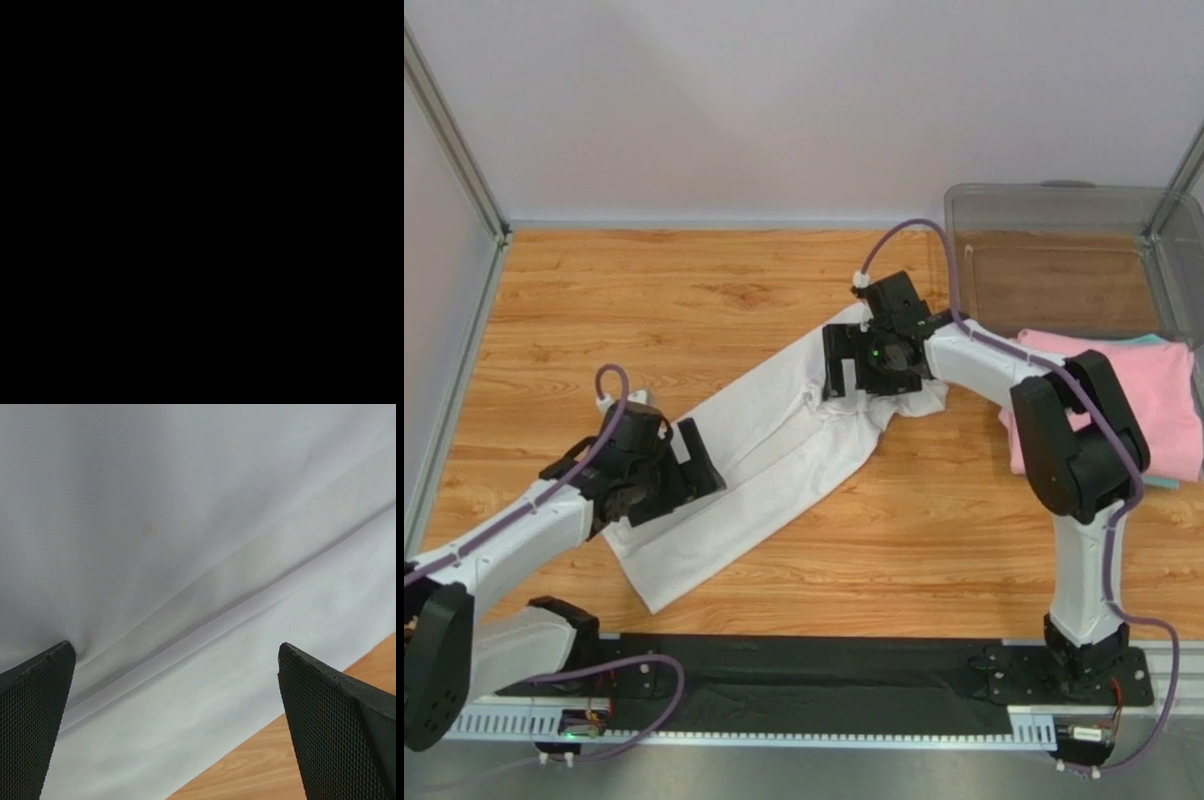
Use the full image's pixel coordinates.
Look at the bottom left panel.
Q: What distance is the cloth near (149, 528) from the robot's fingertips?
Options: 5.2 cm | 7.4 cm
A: 5.2 cm
